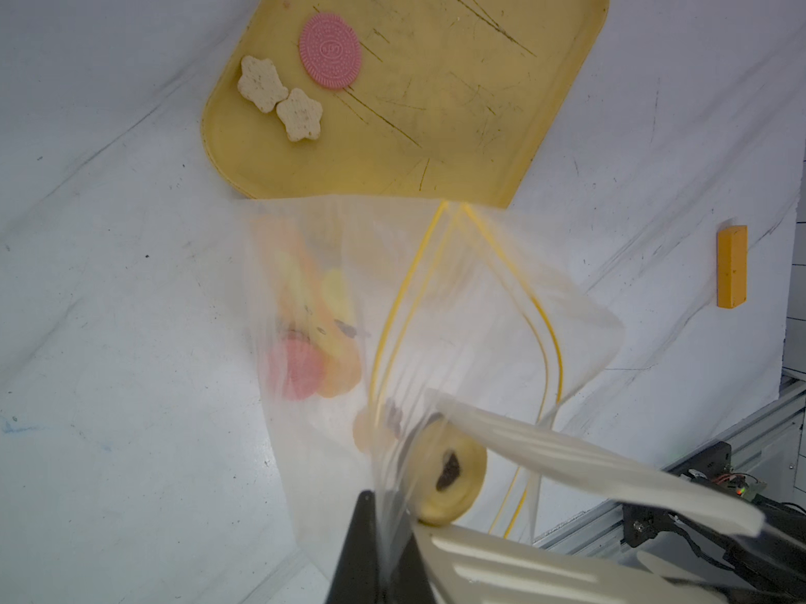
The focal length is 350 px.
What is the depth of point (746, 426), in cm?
50.2
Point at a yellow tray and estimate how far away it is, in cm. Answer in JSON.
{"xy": [437, 125], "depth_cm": 27.0}
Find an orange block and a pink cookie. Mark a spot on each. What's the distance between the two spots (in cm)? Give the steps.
Orange block: at (733, 237), depth ≈ 39.7 cm
Pink cookie: at (327, 42), depth ≈ 23.2 cm
Offset in the image plane ≈ 45.4 cm
Depth offset = 39.7 - 23.2 = 16.5 cm
Straight-line distance = sqrt(offset in the image plane^2 + depth offset^2) = sqrt(45.4^2 + 16.5^2) = 48.3 cm
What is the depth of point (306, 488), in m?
0.286
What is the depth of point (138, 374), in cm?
23.1
